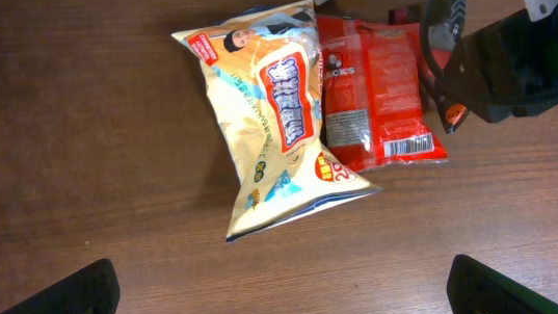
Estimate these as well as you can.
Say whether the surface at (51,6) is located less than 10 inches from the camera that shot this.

no

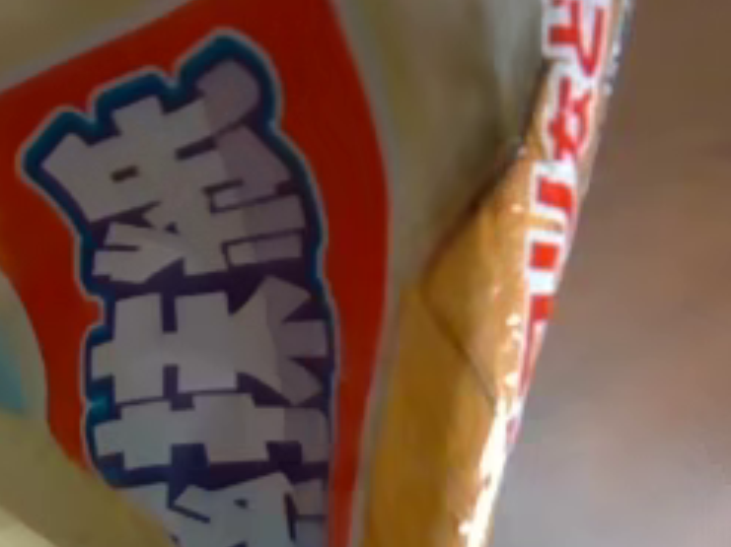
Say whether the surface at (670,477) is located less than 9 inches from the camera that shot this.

no

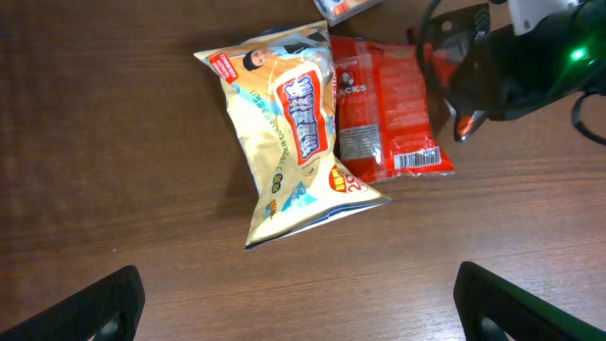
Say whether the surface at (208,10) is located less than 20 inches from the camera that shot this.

yes

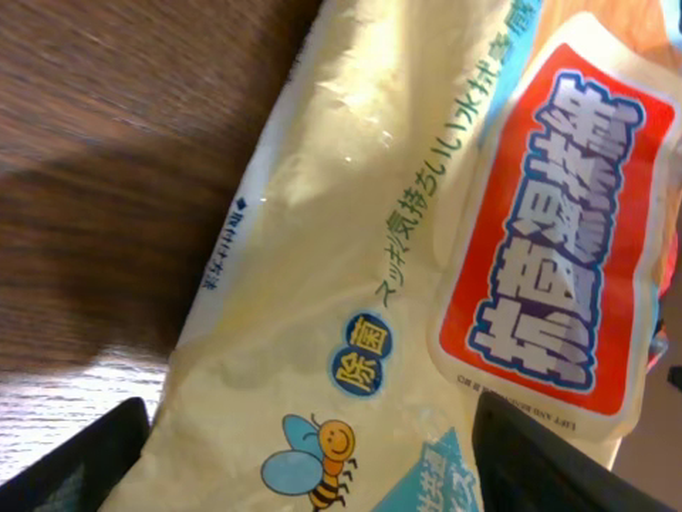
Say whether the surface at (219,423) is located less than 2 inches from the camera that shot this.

no

